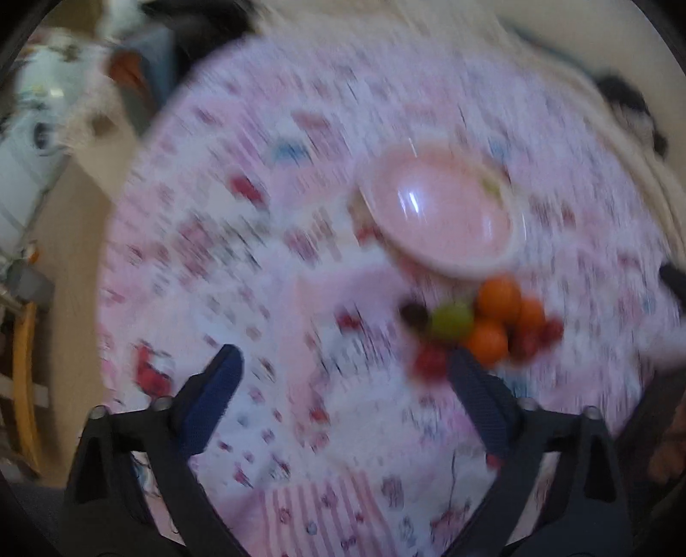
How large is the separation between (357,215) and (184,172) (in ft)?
0.69

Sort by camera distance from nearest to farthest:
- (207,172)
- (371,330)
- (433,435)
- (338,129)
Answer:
(433,435) → (371,330) → (207,172) → (338,129)

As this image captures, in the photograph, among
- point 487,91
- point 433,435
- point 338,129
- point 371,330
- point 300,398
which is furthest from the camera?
point 487,91

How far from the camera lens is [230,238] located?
247mm

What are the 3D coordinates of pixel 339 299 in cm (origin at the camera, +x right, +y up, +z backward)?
(-0.4, -2.1, -22.1)

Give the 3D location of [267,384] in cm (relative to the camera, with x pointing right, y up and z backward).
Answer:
(-6.1, -8.7, -19.0)

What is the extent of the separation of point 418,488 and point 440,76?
0.71m

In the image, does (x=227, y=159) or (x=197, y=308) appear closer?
(x=197, y=308)

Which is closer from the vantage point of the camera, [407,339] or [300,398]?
[300,398]

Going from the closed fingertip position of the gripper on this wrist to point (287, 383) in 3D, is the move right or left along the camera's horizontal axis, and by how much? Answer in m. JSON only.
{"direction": "left", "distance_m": 0.045}

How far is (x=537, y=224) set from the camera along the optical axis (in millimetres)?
290

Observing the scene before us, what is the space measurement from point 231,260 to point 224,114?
0.785 ft

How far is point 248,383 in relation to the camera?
7.37 inches

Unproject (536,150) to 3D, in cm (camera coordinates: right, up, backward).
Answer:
(35.9, 23.4, -35.6)

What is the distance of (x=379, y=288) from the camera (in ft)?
0.77

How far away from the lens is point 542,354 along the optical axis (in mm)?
204

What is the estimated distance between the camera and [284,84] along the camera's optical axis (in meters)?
0.38

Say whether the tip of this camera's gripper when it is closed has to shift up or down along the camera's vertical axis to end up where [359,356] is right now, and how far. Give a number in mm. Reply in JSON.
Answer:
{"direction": "down", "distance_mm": 31}

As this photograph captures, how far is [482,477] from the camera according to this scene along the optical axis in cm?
14.4

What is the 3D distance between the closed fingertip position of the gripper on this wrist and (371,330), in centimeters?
9.3

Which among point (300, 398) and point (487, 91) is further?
point (487, 91)

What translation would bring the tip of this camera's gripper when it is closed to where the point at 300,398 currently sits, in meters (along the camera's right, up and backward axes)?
(-0.034, -0.061, -0.058)

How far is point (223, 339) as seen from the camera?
0.19 m

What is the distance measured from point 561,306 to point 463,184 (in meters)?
0.20

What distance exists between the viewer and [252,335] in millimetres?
201

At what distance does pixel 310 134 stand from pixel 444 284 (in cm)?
25.1

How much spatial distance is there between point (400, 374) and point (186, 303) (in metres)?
0.19
